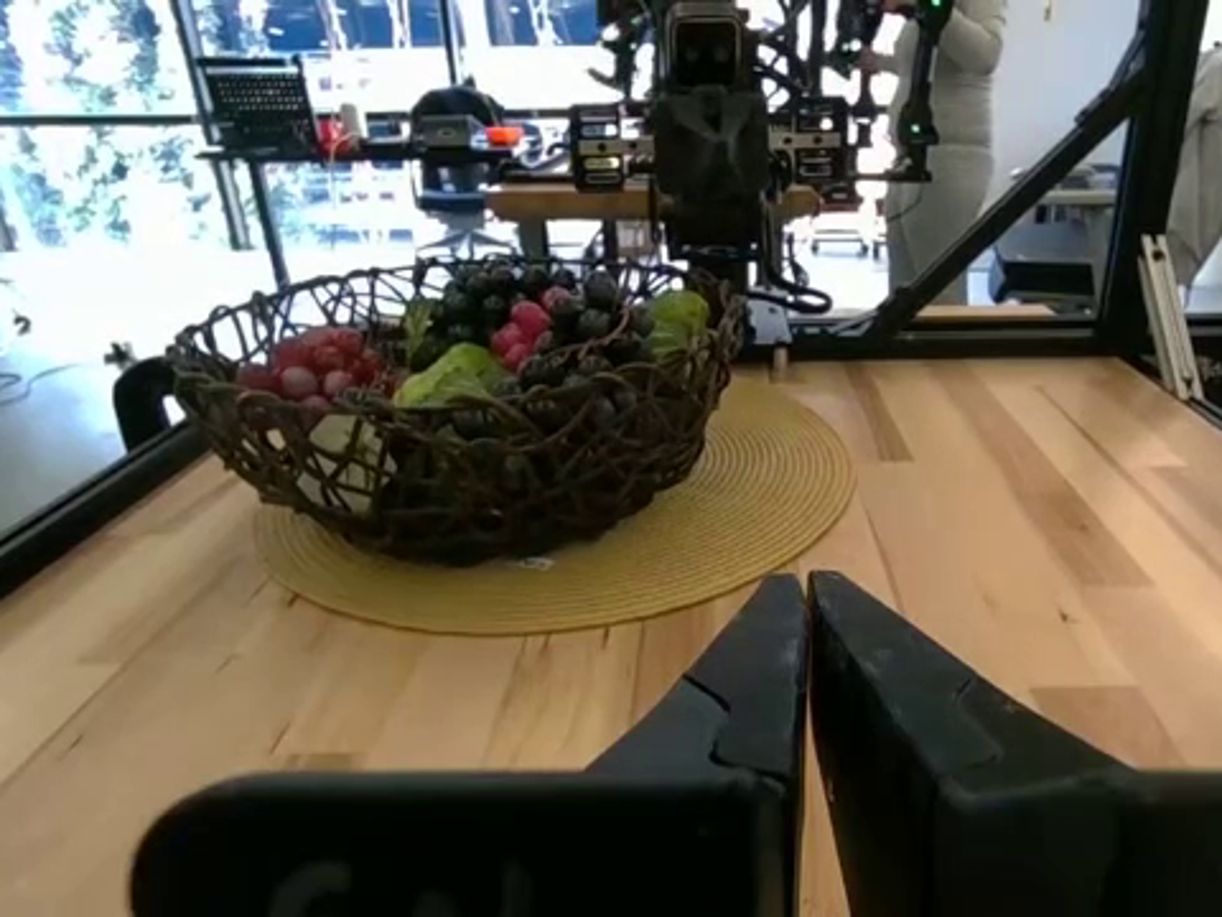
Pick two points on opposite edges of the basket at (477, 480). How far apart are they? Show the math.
Real size ≈ 25.4 cm
Edges: (183, 404), (707, 417)
Apparent size = √((707 - 183)² + (417 - 404)²) = 524 px
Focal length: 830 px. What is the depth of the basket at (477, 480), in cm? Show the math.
Depth = focal length · real size / apparent size = 830 · 25.4 / 524 = 40.2 cm
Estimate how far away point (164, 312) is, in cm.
396.7
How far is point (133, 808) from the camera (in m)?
0.291
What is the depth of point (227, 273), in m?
4.155
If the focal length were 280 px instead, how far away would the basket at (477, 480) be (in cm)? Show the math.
Depth = focal length · real size / apparent size = 280 · 25.4 / 524 = 13.6 cm
